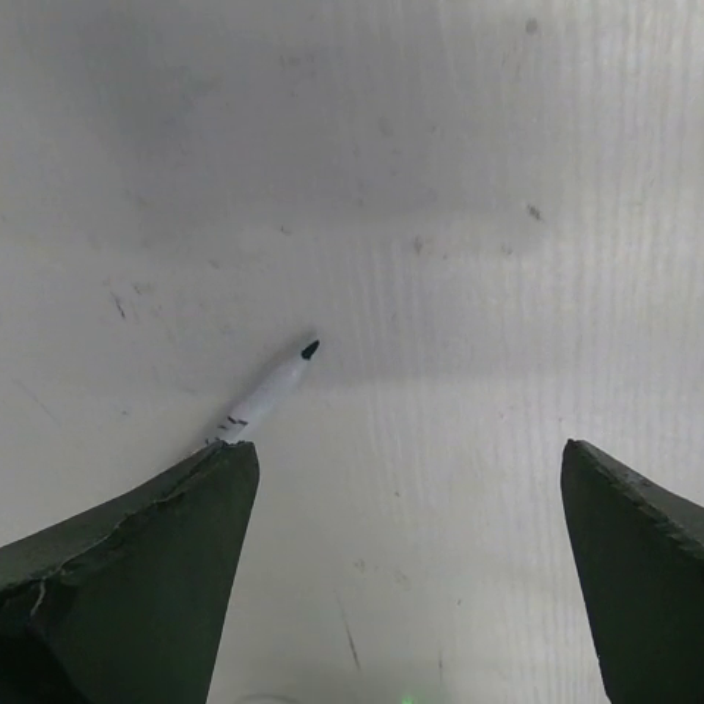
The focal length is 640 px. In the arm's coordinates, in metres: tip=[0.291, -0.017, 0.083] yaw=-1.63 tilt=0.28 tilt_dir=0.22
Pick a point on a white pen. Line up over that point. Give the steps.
White pen: at (283, 380)
Going straight down, the gripper lands at: (422, 307)
Offset right in the image: about -0.046 m
Offset up in the image: about -0.029 m
Image right, in the arm's axes = (cos(yaw), sin(yaw)) = (cos(-1.63), sin(-1.63)) = (-0.059, -0.998)
Image up, in the arm's axes = (-sin(yaw), cos(yaw)) = (0.998, -0.059)
Move = offset right * image right + offset up * image up = -0.046 * (-0.059, -0.998) + (-0.029) * (0.998, -0.059) = (-0.026, 0.048) m
Target = tip + move = (0.291, -0.017) + (-0.026, 0.048) = (0.265, 0.031) m
Length of the move = sqrt((-0.026)^2 + 0.048^2) = 0.055 m
Lined up already (within 0.02 m)? 0.055 >= 0.02, so no
